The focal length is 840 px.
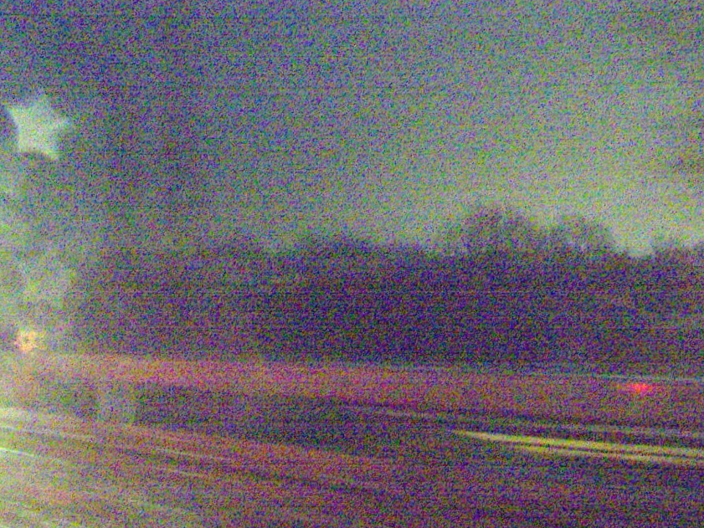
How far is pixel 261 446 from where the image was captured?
48.7 feet

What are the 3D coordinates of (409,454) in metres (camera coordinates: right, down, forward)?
(1.04, 3.47, 15.57)

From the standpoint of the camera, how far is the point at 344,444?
15.8 meters

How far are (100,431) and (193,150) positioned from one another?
6875 millimetres

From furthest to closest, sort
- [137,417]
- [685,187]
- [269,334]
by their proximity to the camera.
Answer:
[269,334] > [137,417] > [685,187]

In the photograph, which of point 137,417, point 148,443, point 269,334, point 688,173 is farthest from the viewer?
point 269,334

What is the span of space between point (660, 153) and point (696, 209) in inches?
30.6

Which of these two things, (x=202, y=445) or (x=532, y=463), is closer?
(x=202, y=445)

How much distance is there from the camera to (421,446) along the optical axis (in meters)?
16.7

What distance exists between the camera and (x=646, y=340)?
237ft

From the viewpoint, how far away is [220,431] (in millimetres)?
16017

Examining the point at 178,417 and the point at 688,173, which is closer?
the point at 688,173

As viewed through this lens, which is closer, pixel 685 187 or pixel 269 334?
pixel 685 187

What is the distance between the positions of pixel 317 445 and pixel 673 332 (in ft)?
225

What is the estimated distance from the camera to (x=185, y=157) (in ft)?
65.2

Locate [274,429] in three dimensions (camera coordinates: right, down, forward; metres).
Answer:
(-1.55, 3.21, 16.37)

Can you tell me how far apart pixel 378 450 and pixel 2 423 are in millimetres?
7821

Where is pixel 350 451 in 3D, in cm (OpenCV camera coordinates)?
(-6, 330, 1498)

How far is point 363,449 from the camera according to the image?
609 inches

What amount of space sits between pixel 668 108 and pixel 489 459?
9.68m

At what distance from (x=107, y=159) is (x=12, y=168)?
59.1ft

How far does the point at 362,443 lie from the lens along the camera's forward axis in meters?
16.0

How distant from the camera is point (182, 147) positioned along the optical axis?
19.3 metres
